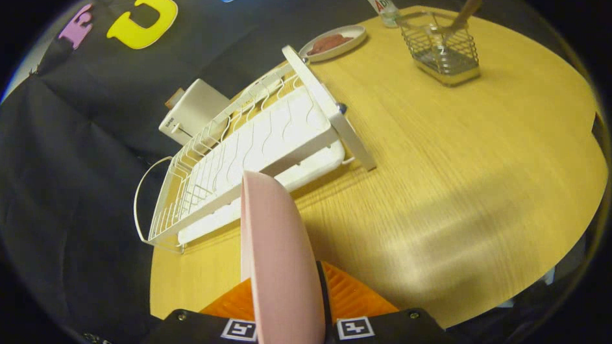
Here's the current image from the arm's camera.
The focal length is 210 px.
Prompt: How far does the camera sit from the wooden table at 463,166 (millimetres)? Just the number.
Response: 147

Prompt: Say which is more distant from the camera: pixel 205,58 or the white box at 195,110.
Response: pixel 205,58

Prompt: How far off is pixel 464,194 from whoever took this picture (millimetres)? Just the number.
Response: 135

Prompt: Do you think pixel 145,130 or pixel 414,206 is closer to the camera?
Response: pixel 414,206

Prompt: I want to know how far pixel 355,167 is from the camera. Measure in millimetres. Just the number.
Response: 222

